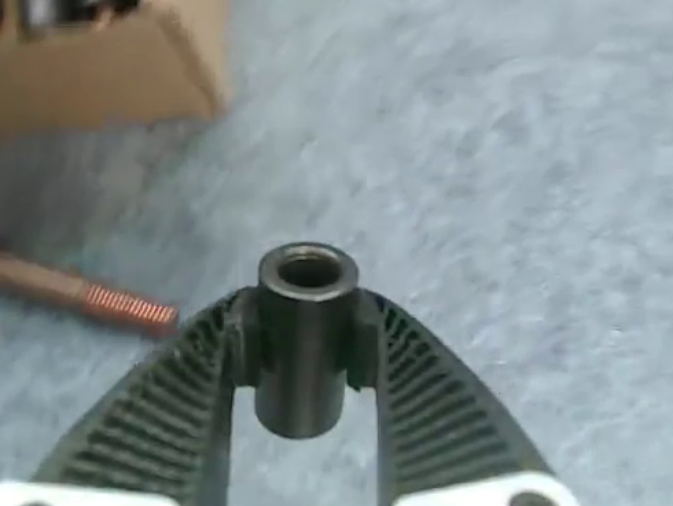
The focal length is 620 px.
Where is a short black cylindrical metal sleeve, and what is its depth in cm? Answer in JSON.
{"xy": [306, 293], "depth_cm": 11.2}
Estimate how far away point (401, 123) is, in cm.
20.6
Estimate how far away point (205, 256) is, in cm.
19.7
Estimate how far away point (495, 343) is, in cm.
18.8
